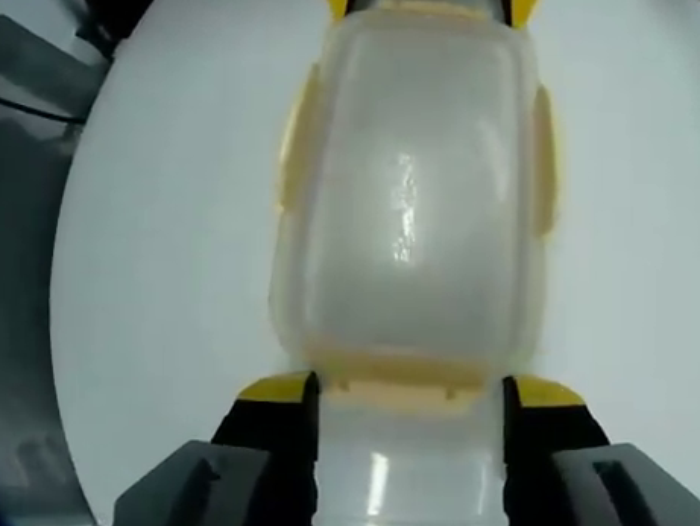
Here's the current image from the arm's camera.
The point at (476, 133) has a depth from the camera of 4.9 inches.
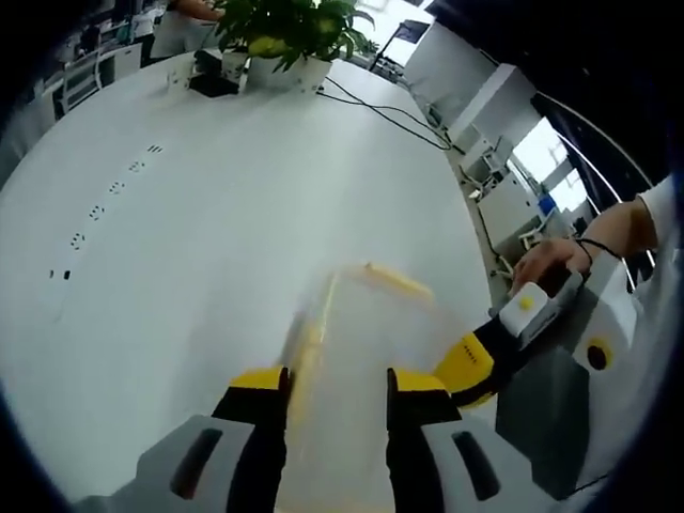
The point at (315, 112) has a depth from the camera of 16.4 inches.
